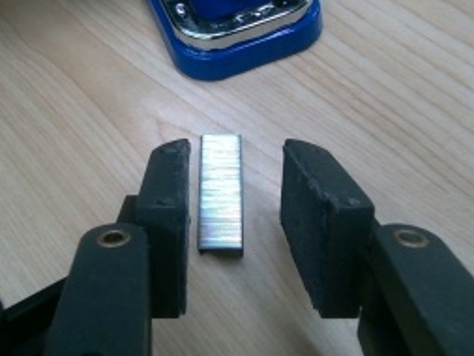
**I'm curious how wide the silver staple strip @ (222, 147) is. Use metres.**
0.011

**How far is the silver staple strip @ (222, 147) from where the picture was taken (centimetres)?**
11.3

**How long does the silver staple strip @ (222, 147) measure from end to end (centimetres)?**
3.2

